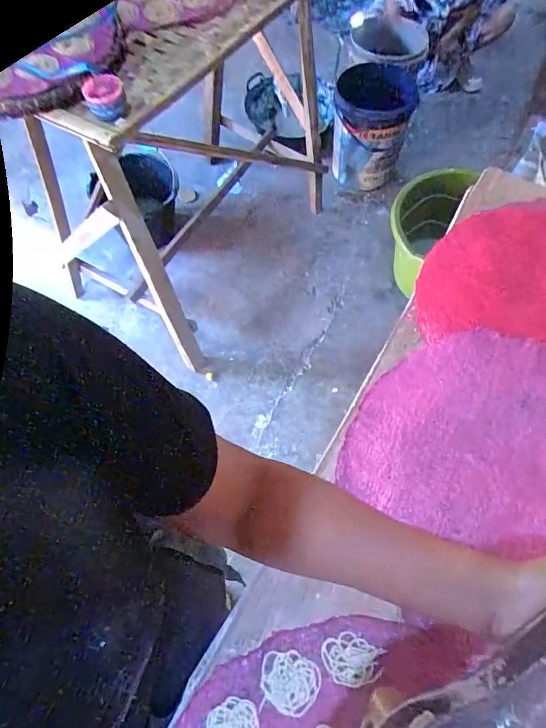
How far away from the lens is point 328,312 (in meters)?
1.73

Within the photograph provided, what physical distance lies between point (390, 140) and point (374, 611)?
1766 mm

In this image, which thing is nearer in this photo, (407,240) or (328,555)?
(328,555)

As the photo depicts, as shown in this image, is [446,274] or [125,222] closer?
[446,274]

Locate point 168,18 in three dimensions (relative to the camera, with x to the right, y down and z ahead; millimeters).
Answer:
(-222, -736, 966)

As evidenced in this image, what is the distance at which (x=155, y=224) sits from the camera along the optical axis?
5.937 ft

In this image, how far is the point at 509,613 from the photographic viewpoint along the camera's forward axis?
0.34 metres

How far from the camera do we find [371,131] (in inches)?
70.27

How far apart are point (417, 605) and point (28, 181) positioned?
2.31m

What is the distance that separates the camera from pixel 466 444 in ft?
1.60

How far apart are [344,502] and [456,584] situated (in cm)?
10.6

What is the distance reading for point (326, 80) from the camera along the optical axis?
8.180 feet

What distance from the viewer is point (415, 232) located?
1.67m

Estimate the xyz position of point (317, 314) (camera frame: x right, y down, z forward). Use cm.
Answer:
(16.8, -18.9, 171.8)

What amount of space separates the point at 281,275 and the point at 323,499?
4.856ft

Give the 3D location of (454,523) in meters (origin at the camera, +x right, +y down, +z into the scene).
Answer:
(0.184, 0.161, 0.458)

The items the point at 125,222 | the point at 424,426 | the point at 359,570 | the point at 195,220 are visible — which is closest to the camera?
the point at 359,570

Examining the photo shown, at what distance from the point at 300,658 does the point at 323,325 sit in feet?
4.41

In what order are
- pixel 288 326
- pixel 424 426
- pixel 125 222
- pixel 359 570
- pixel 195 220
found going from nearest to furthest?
pixel 359 570, pixel 424 426, pixel 125 222, pixel 288 326, pixel 195 220

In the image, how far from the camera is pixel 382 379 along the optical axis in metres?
0.54

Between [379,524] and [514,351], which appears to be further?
[514,351]

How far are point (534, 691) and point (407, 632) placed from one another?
0.556 feet

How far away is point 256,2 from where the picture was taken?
0.99 meters
